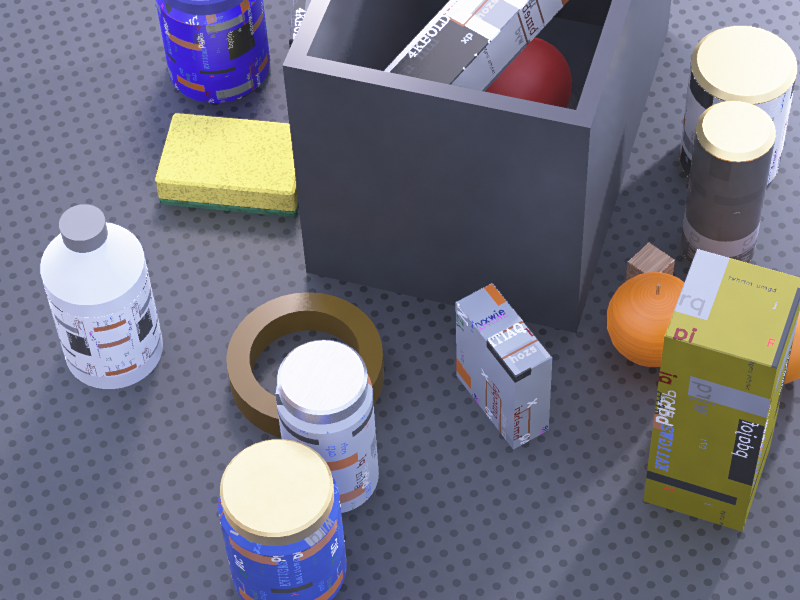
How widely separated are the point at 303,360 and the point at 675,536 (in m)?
0.274

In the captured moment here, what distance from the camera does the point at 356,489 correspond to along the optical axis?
1335mm

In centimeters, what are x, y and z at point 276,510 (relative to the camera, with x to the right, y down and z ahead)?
(-7.5, 12.7, 123.5)

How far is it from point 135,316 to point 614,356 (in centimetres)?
33.2

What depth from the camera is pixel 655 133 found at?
1.541 meters

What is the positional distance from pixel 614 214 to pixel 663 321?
5.83 inches

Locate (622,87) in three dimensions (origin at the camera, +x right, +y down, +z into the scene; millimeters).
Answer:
(150, -143, 1381)

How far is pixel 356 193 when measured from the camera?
4.533 ft

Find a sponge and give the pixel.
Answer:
(228,166)

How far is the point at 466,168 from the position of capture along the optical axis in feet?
4.349

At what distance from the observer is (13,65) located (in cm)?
160.3

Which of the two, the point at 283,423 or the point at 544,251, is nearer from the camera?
the point at 283,423

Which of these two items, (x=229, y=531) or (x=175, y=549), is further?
(x=175, y=549)

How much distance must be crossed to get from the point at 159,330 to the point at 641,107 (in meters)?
0.401

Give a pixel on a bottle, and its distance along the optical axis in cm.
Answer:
(101, 300), 134.0 cm

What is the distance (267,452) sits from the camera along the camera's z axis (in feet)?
4.132

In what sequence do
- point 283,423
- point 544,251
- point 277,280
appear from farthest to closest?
point 277,280
point 544,251
point 283,423

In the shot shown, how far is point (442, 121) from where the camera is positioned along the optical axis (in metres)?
1.295

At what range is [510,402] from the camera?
4.399 ft
